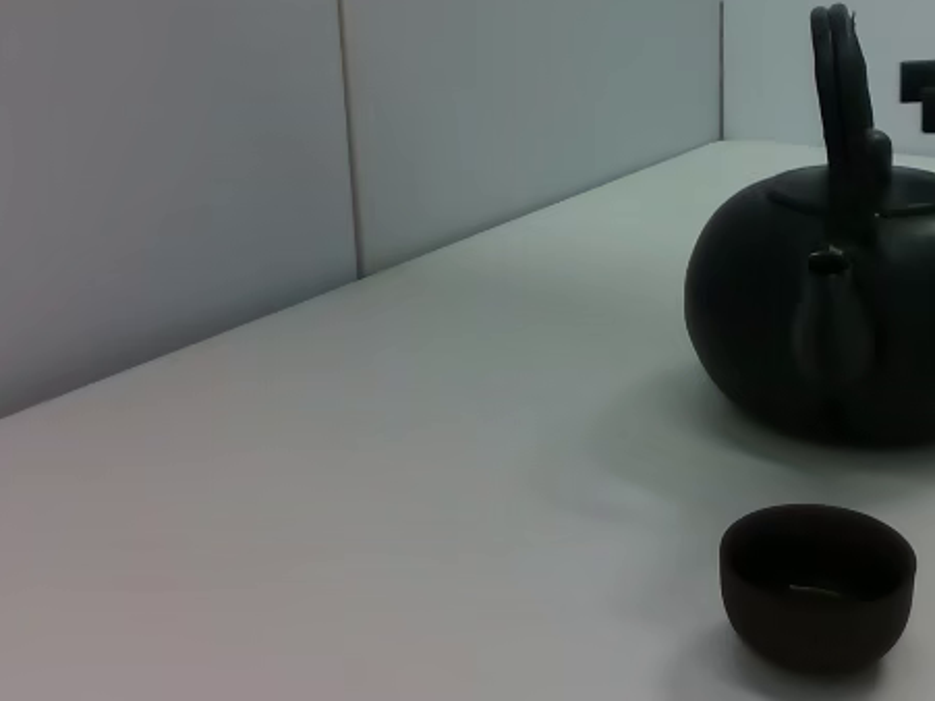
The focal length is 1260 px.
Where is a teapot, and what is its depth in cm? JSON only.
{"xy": [865, 295], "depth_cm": 42.3}
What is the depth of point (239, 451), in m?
0.478
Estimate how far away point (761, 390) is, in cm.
45.9
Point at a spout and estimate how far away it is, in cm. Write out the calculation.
Pixel: (832, 328)
Opposite edges: (794, 331), (865, 308)
Size in the image = √((865 - 794)² + (331 - 308)²) = 75 px
True size ≈ 2.5 cm
Depth = focal length · true size / size in the image = 1260 · 2.5 / 75 = 42.0 cm
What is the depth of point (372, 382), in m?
0.538
